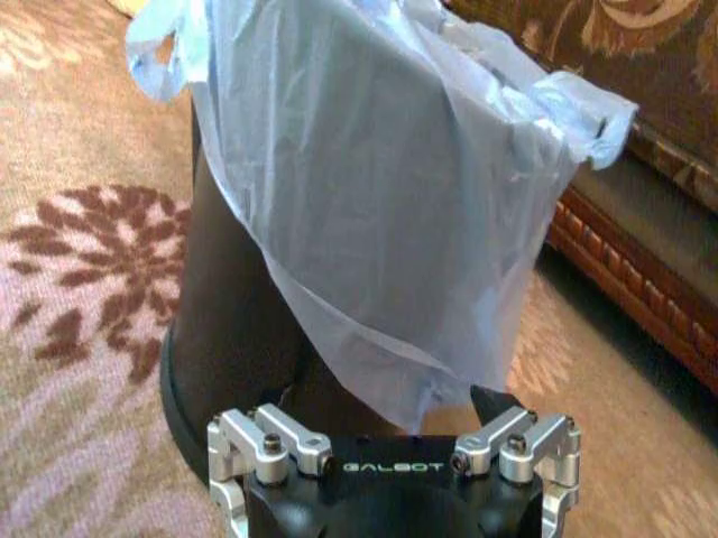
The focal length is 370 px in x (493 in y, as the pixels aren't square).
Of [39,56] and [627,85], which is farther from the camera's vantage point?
[627,85]

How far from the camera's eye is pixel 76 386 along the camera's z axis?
0.889ft

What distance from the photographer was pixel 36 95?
44.8 cm

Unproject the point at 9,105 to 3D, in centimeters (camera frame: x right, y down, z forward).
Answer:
(-40.6, -14.7, 41.7)

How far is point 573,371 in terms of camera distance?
2.016 ft

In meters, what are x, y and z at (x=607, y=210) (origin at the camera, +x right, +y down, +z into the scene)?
(0.447, -0.090, 0.661)

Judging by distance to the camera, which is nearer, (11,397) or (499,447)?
(499,447)

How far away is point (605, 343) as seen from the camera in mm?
731

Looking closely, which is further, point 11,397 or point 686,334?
point 686,334

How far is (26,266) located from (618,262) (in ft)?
2.703

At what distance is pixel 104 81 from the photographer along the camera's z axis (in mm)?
530

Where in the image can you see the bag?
(381, 202)

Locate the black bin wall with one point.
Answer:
[237, 336]

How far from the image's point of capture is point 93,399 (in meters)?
0.270

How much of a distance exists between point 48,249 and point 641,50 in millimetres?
767

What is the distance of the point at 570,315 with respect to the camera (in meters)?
0.745

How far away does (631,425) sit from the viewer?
0.585 metres

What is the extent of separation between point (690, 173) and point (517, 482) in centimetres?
60.8

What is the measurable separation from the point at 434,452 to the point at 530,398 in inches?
17.74
